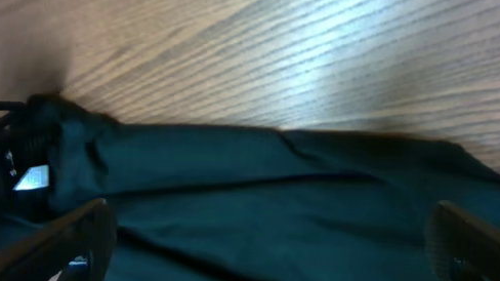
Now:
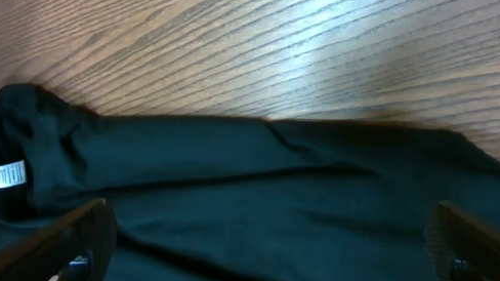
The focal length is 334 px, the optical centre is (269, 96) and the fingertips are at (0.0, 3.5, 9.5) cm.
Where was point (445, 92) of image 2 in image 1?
[444, 106]
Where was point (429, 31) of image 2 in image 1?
[429, 50]
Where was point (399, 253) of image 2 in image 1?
[402, 258]
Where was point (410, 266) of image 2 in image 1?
[412, 270]
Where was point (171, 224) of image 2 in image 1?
[186, 227]
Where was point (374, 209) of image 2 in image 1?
[379, 215]
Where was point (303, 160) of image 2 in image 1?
[313, 167]
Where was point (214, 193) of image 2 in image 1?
[228, 198]
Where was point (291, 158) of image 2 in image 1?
[301, 165]
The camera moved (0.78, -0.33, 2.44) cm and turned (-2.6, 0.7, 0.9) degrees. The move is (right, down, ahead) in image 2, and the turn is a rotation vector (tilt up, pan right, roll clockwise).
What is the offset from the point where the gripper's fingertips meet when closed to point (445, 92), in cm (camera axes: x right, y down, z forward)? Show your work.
In image 1: (444, 106)
Lens distortion: small
With the camera's turn undone = (444, 106) rotated by (2.6, -0.7, -0.9) degrees = (439, 88)
Parallax in x = 439 − 445 = -6 px, too small to triangulate
Depth ≈ 25.5 cm
Right of the camera ≈ 13.6 cm
Down from the camera ≈ -0.3 cm
From the fingertips = (right, down, depth) − fingertips = (13.6, -0.3, 25.5) − (0.0, 3.5, 9.5) = (13.6, -3.8, 16.0) cm
Between the fingers? no
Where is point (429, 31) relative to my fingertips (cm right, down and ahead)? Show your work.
In image 1: (429, 50)
Lens distortion: small
With the camera's turn undone = (429, 50) rotated by (2.6, -0.7, -0.9) degrees = (424, 32)
Parallax in x = 424 − 429 = -5 px, too small to triangulate
Depth ≈ 24.9 cm
Right of the camera ≈ 12.1 cm
Down from the camera ≈ -4.9 cm
From the fingertips = (right, down, depth) − fingertips = (12.1, -4.9, 24.9) − (0.0, 3.5, 9.5) = (12.1, -8.4, 15.4) cm
Between the fingers? no
